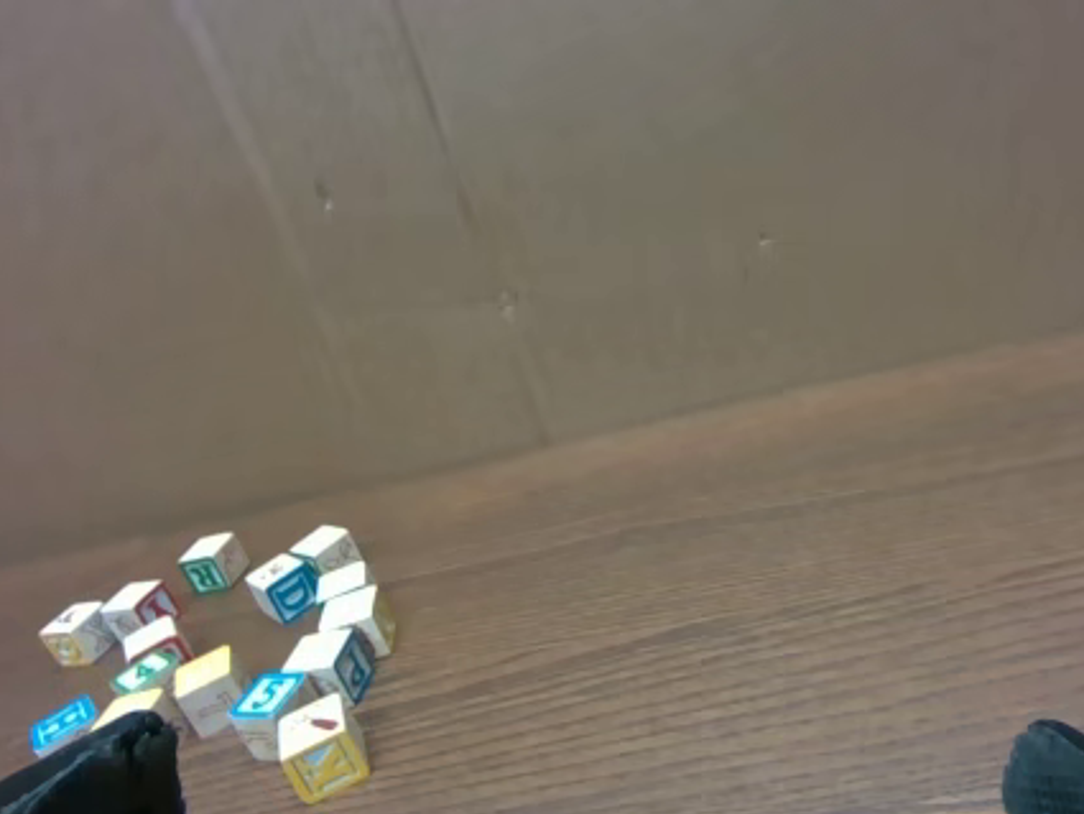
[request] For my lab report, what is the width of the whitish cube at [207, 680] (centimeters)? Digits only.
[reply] 3.4
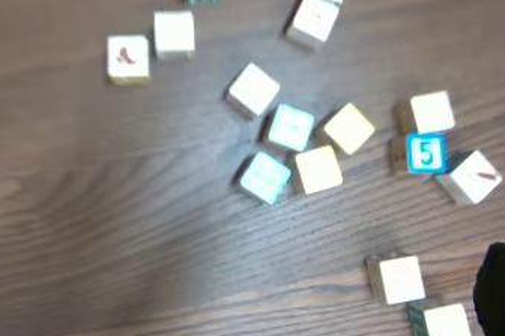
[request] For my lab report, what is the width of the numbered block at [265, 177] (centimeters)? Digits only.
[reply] 3.0
